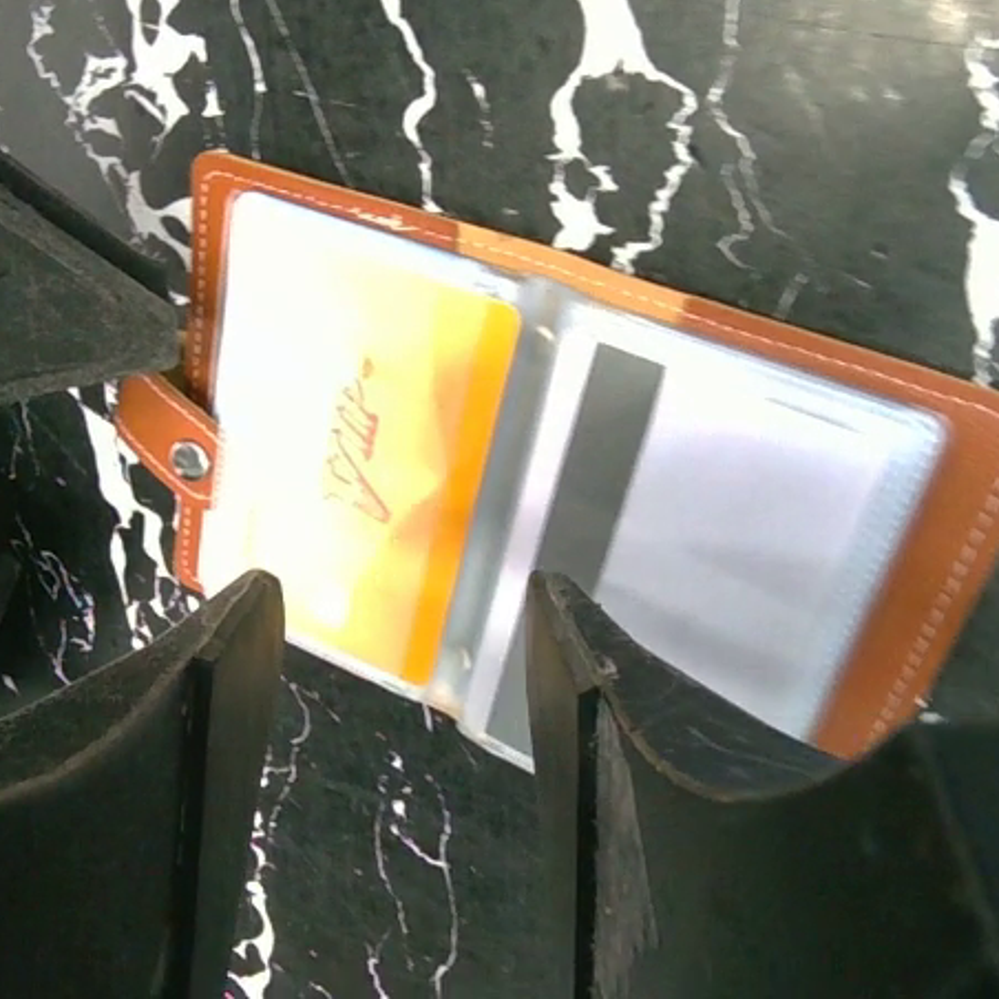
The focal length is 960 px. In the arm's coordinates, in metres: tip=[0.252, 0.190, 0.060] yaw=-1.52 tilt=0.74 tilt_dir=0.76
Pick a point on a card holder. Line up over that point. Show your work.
Card holder: at (502, 414)
Spot straight below the gripper: (505, 516)
Error right in the image ≈ -0.001 m
Error up in the image ≈ 0.020 m
Image right, in the arm's axes = (cos(yaw), sin(yaw)) = (cos(-1.52), sin(-1.52)) = (0.051, -0.999)
Image up, in the arm's axes = (-sin(yaw), cos(yaw)) = (0.999, 0.051)
Move = error right · image right + error up · image up = -0.001 · (0.051, -0.999) + 0.020 · (0.999, 0.051) = (0.020, 0.002) m
Target = tip + move = (0.252, 0.190) + (0.020, 0.002) = (0.272, 0.192) m
Length of the move = √(0.020² + 0.002²) = 0.02010 m
Lined up already (within 0.02 m)? 0.02010 ≥ 0.02, so no
